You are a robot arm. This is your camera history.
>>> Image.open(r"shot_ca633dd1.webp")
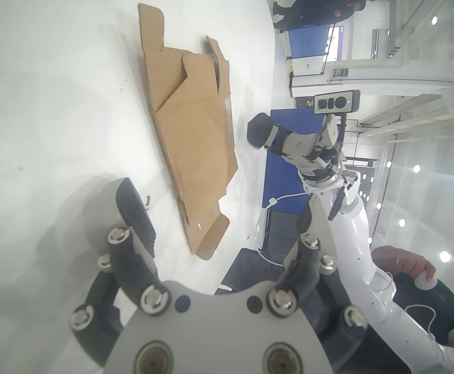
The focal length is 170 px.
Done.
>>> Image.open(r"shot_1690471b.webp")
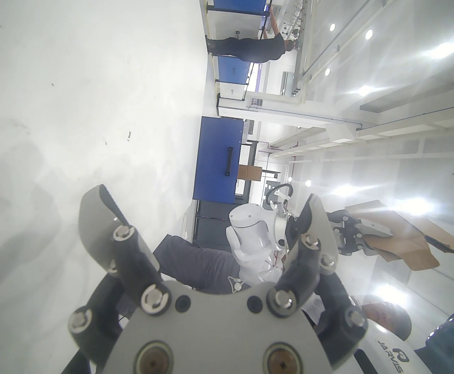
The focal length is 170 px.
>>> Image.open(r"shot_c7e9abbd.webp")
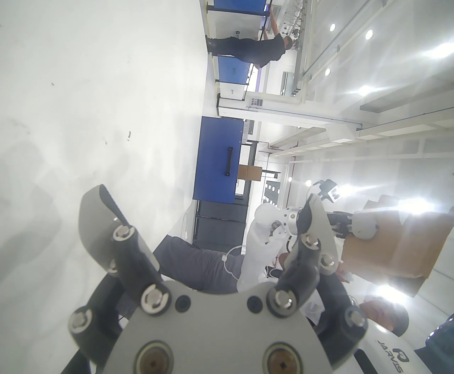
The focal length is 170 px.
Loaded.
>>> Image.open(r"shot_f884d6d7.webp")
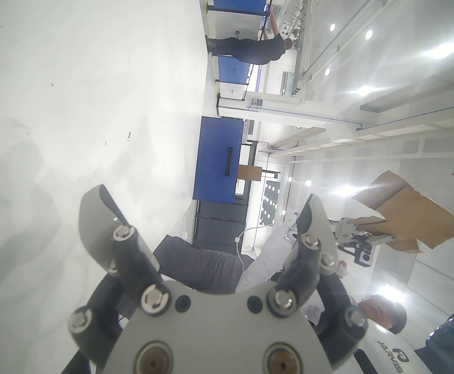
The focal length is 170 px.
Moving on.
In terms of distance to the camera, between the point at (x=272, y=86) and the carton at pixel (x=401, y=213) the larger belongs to the point at (x=272, y=86).
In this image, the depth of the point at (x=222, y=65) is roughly 455.8 centimeters.
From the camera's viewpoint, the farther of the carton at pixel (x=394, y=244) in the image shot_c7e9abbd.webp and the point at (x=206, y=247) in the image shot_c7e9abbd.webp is the point at (x=206, y=247) in the image shot_c7e9abbd.webp.
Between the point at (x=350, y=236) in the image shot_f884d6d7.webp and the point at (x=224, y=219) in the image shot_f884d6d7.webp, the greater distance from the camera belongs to the point at (x=224, y=219) in the image shot_f884d6d7.webp.
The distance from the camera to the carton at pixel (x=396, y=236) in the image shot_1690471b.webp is 24.3 centimeters.
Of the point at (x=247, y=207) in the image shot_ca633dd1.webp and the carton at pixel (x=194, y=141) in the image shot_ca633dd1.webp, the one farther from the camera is the point at (x=247, y=207) in the image shot_ca633dd1.webp.
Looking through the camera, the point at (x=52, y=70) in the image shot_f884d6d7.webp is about 9.5 centimeters away.
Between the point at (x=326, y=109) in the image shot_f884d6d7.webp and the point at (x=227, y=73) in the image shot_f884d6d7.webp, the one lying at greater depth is the point at (x=326, y=109) in the image shot_f884d6d7.webp.
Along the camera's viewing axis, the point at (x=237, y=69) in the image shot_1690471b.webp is 465.7 centimeters out.
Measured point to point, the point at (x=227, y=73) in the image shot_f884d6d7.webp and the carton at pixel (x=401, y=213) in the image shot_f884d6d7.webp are 571.9 centimeters apart.
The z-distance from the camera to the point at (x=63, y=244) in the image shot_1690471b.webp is 12.4 centimeters.
